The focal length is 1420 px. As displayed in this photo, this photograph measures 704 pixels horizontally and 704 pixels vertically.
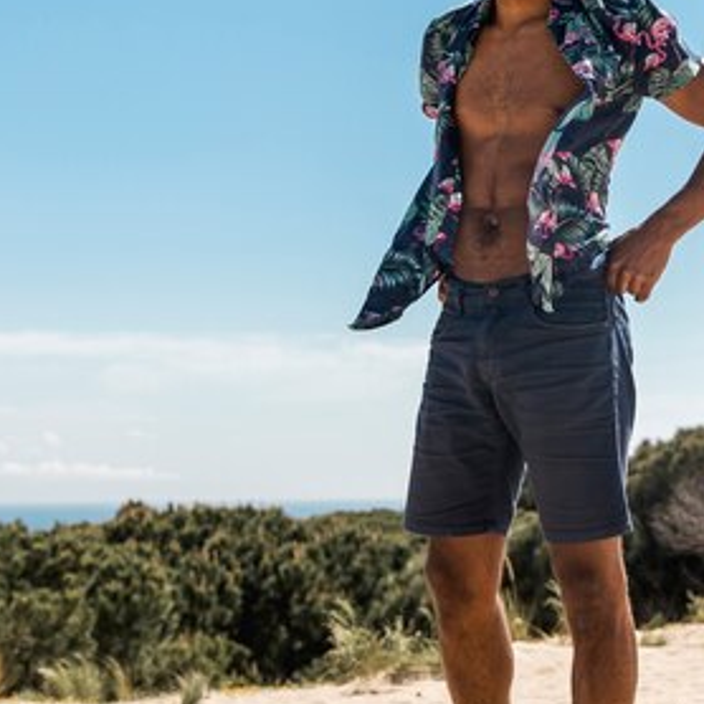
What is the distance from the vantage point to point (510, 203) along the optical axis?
134 inches

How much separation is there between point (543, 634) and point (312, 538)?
3.11 meters

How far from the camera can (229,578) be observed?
1158 cm

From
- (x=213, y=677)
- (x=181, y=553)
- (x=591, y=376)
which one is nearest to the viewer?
(x=591, y=376)

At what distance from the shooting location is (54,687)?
924 cm

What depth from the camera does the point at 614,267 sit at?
3.18 meters

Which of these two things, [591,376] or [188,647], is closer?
[591,376]

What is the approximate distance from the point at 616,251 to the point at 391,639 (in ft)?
21.9

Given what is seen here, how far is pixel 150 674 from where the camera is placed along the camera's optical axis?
31.6 feet

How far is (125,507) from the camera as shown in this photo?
1310 cm

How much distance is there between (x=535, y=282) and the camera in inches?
128

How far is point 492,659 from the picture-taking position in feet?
11.5

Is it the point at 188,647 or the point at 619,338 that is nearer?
the point at 619,338

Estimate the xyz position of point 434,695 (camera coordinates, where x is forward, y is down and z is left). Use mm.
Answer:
(7713, 1805, -447)

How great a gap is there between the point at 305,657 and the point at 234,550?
109 cm

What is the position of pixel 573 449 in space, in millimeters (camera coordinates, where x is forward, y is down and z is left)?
(3222, 220, -504)

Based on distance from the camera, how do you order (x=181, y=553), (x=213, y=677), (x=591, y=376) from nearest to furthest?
(x=591, y=376)
(x=213, y=677)
(x=181, y=553)

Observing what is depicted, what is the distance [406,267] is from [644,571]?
438 inches

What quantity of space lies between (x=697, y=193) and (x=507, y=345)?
1.86 feet

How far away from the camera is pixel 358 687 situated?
837cm

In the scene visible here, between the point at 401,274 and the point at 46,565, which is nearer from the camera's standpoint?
the point at 401,274

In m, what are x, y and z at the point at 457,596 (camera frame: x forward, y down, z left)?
(3.48, 0.58, -0.26)

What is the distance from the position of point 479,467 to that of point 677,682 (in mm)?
4133
